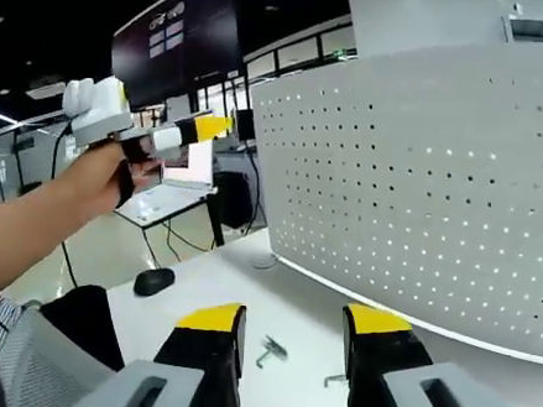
Camera-to-white table located at (236, 276) range in m? Reply in plain English.
Answer: From the lens, the white table located at (236, 276) is about 0.533m away.
Tell me the distance from the camera to the mouse located at (152, 281). (Unit: m) Reply in plain English.
Answer: The mouse located at (152, 281) has a depth from the camera of 0.490m.
Which is at less depth: the spot at (123, 266) or the spot at (384, 129)? Reply in plain English.
Answer: Comparing how far the spot at (123, 266) and the spot at (384, 129) are from the camera, the nearer is the spot at (384, 129).
depth check: the spot at (234, 231) beyond the spot at (113, 278)?
Answer: Yep.
How far is the white table located at (236, 276) located from the spot at (123, 266) in m? Reply in plain English.
Answer: The vector from the white table located at (236, 276) to the spot at (123, 266) has a length of 2.205m.
